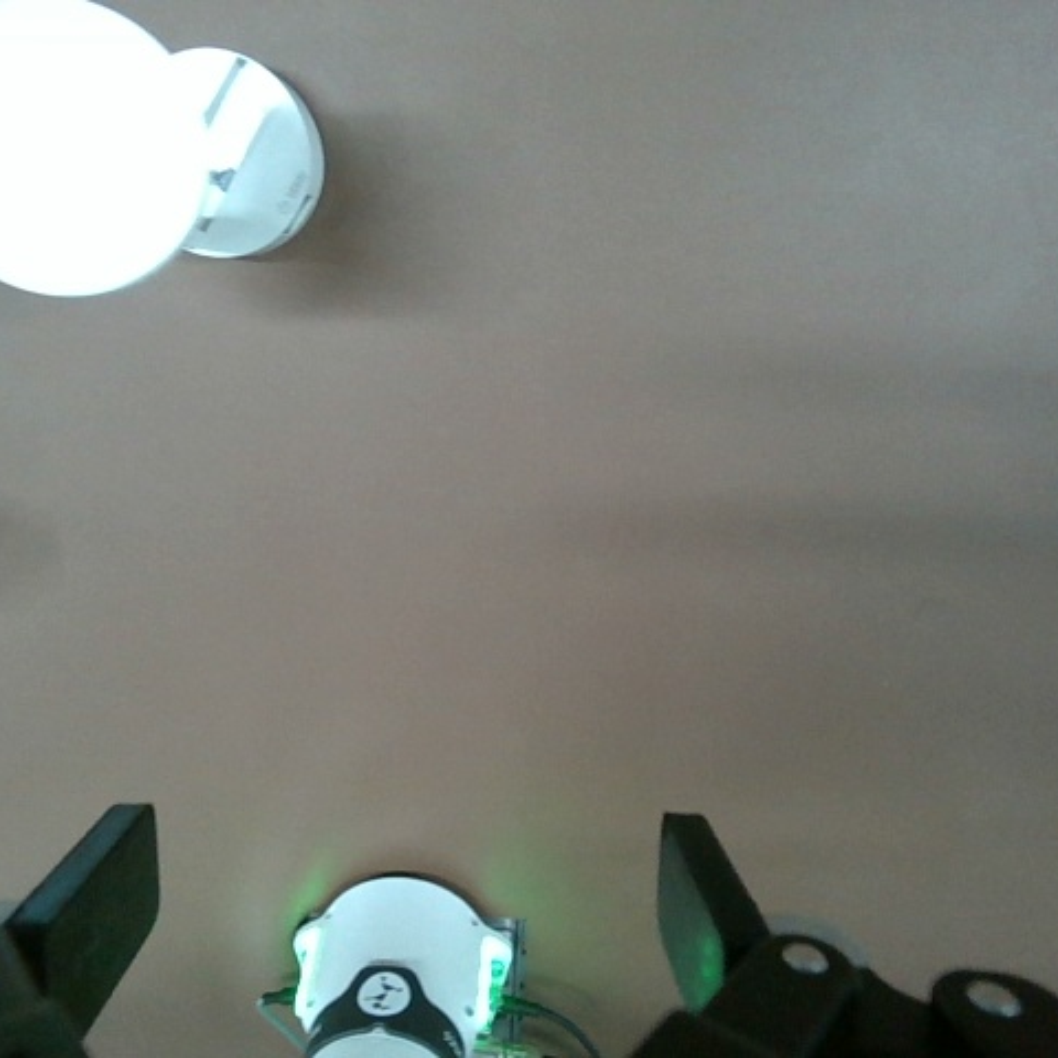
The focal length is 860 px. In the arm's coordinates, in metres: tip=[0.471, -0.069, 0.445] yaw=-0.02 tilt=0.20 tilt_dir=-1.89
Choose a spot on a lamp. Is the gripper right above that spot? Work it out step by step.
Lamp: at (76, 153)
Spot straight below the gripper: (486, 449)
Offset right in the image ≈ -0.154 m
Offset up in the image ≈ 0.163 m
Image right, in the arm's axes = (cos(yaw), sin(yaw)) = (cos(-0.02), sin(-0.02)) = (1.000, -0.020)
Image up, in the arm's axes = (-sin(yaw), cos(yaw)) = (0.020, 1.000)
Move = offset right × image right + offset up × image up = -0.154 × (1.000, -0.020) + 0.163 × (0.020, 1.000) = (-0.151, 0.166) m
New position = tip + move = (0.471, -0.069) + (-0.151, 0.166) = (0.320, 0.097) m
Distance to move = √((-0.151)² + 0.166²) = 0.224 m
Lined up (within 0.02 m)? 0.224 ≥ 0.02, so no
